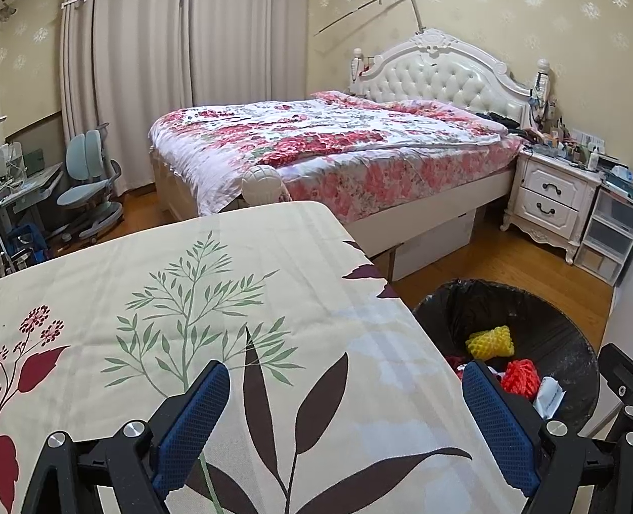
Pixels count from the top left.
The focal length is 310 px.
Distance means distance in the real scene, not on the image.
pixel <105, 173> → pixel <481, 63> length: 300 cm.
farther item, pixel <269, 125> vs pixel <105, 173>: Pixel <105, 173>.
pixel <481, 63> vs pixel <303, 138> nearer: Pixel <303, 138>.
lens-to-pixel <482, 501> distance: 13 cm.
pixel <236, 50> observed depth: 248 cm.
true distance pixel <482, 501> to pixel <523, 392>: 21 cm.
